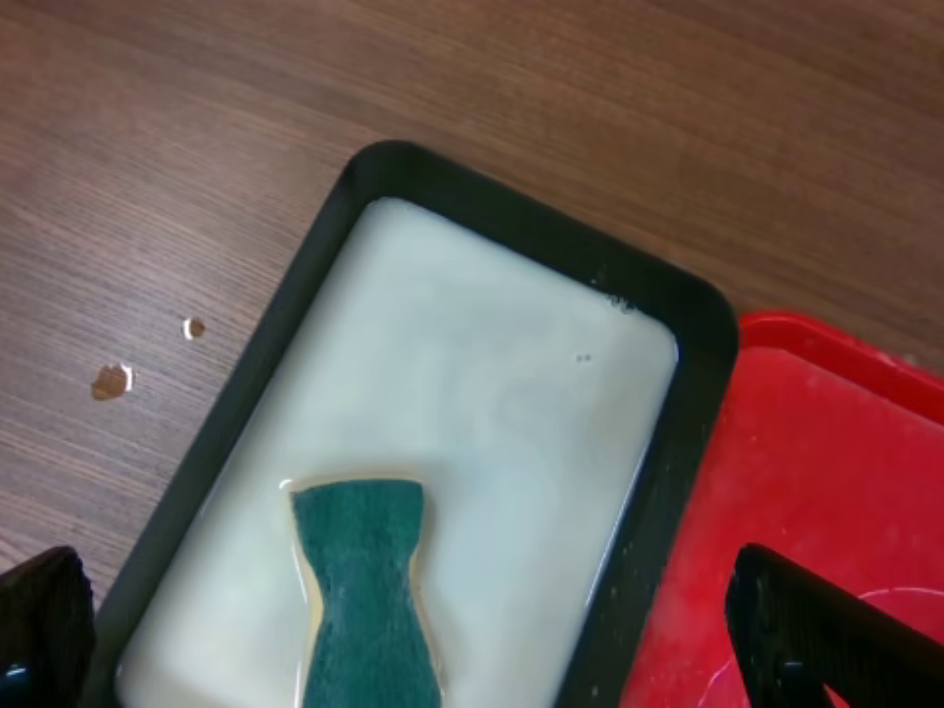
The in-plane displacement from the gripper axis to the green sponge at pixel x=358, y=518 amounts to 0.8 inches left and 3.8 inches down.
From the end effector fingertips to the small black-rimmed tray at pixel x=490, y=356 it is 8.4 inches.
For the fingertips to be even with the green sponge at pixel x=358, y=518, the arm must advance 5.0 inches.
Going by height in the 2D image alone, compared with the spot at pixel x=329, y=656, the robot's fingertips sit higher.
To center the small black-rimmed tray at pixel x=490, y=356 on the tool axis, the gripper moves 1.5 inches right and 2.4 inches down.
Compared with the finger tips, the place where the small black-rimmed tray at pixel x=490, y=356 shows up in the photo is higher.
